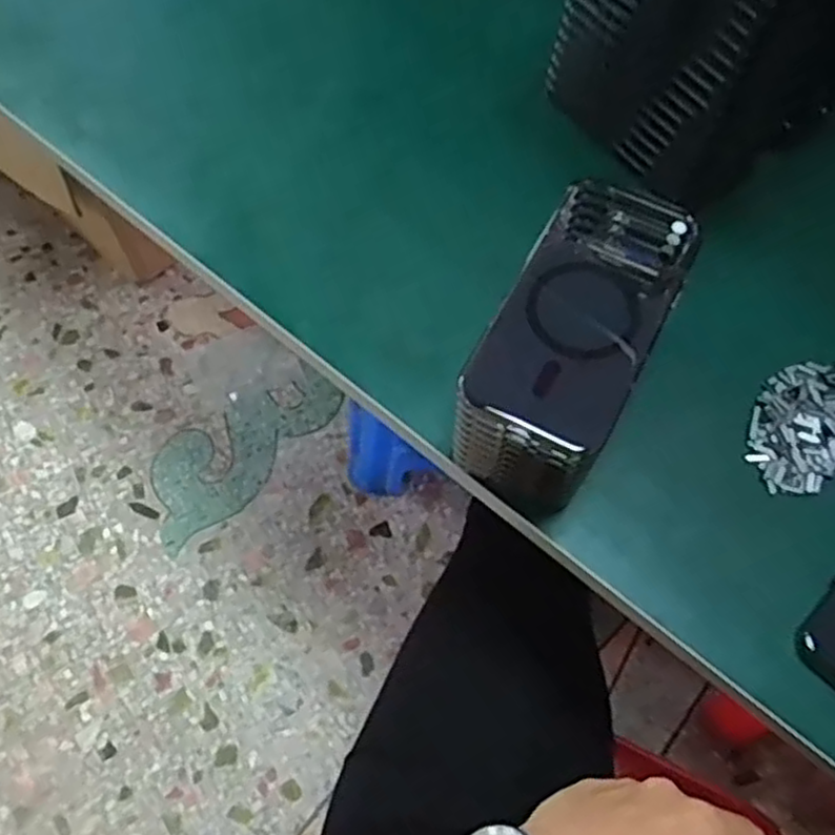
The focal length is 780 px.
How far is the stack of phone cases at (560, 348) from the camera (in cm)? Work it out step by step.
Edge pixels: (656, 196), (489, 489)
Physical size ≈ 18.2 cm
Size in the image = sqrt((656 - 489)^2 + (489 - 196)^2) = 337 px
Distance = focal length * physical size / size in the image = 780 * 18.2 / 337 = 42.1 cm
